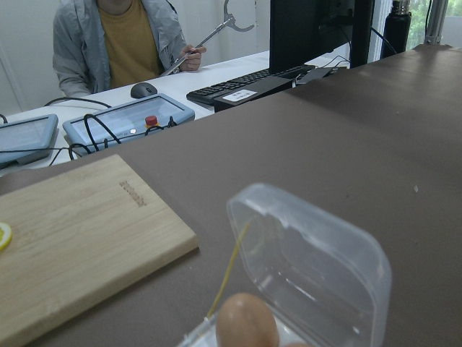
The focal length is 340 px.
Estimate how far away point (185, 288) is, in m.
0.315
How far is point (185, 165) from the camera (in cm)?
50.8
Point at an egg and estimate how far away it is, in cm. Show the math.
Position in the image: (246, 323)
Edge pixels: (216, 319), (274, 319)
Span in pixels = 274 - 216 = 58 px
Real span: about 3.9 cm
Depth = focal length * real span / span in pixels = 340 * 3.9 / 58 = 22.9 cm
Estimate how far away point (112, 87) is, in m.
1.421
